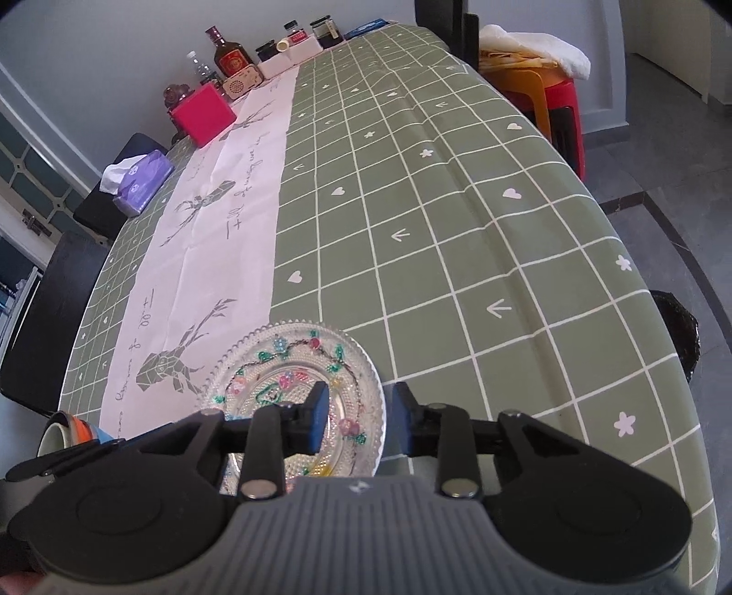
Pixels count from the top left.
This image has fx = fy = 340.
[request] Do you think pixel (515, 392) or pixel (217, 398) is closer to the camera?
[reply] Pixel (515, 392).
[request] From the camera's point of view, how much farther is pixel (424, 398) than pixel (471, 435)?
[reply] 120 millimeters.
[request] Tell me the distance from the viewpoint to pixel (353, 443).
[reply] 180 millimeters.
